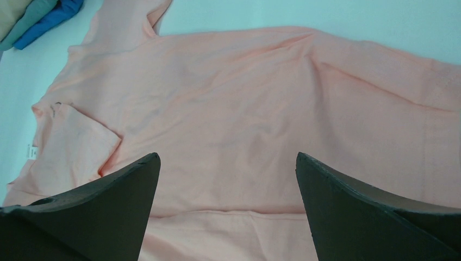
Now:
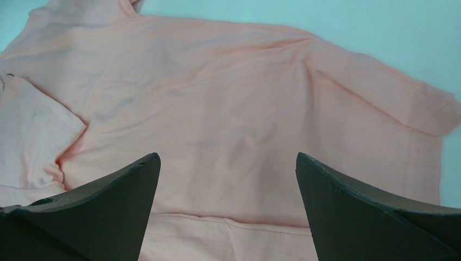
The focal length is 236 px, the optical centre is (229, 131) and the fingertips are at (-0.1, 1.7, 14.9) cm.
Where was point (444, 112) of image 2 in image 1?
[454, 85]
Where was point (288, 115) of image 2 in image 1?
[299, 108]
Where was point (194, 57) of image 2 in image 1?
[209, 67]
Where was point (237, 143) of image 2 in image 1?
[254, 140]
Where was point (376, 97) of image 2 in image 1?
[383, 80]
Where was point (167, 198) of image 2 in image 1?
[194, 197]
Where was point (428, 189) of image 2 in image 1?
[448, 166]
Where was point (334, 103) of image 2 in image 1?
[342, 91]
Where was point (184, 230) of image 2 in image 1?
[212, 224]
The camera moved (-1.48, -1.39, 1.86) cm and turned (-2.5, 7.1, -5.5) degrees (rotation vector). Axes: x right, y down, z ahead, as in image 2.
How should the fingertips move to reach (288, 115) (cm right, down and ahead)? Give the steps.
In image 1: (299, 108)
Lens distortion: small
With the camera's turn undone = (299, 108) rotated by (2.5, -7.1, 5.5) degrees = (271, 104)
Shift in x = 271 - 288 = -17 px
Pixels from centre = 271 - 229 = 42 px
Depth = (focal length * move right - pixels from centre * move ahead) / shift = (236 * (-1.48) - 42 * 1.86) / (-17) = (-349.28 - 78.12) / (-17) = -427.4 / (-17) = 25.1 cm
Right of the camera = (x - centre x) * depth / focal length = (288 - 229) * 25.1 / 236 = 6.3 cm
Down from the camera = (y - centre y) * depth / focal length = (115 - 131) * 25.1 / 236 = -1.7 cm
Offset = (right, down, depth) - fingertips = (6.3, -1.7, 25.1) - (-0.1, 1.7, 14.9) = (6.4, -3.4, 10.2) cm
Would the fingertips close on that exact spot? no
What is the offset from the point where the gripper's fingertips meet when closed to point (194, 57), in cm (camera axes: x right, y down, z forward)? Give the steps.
In image 1: (209, 67)
Lens distortion: small
With the camera's turn undone = (209, 67) rotated by (2.5, -7.1, 5.5) degrees = (186, 52)
Shift in x = 186 - 194 = -8 px, too small to triangulate
Depth by eye ~ 29.7 cm
Right of the camera = (x - centre x) * depth / focal length = (194 - 229) * 29.7 / 236 = -4.4 cm
Down from the camera = (y - centre y) * depth / focal length = (57 - 131) * 29.7 / 236 = -9.3 cm
Offset = (right, down, depth) - fingertips = (-4.4, -9.3, 29.7) - (-0.1, 1.7, 14.9) = (-4.3, -11.0, 14.8) cm
Would the fingertips close on that exact spot? no
